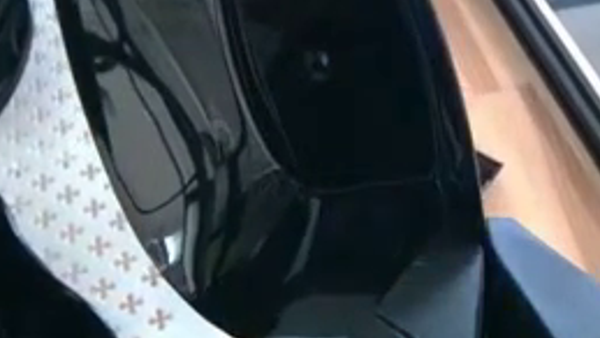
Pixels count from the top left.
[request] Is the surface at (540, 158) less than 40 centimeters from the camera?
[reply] no
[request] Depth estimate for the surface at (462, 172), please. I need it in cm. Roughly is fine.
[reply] 11 centimeters
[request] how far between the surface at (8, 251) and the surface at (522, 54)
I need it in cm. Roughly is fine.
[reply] 41 centimeters
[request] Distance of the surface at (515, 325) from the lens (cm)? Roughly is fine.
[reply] 8 centimeters
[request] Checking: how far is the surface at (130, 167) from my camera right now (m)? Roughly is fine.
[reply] 0.15 meters
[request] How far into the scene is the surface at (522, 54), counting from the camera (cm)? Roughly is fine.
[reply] 53 centimeters
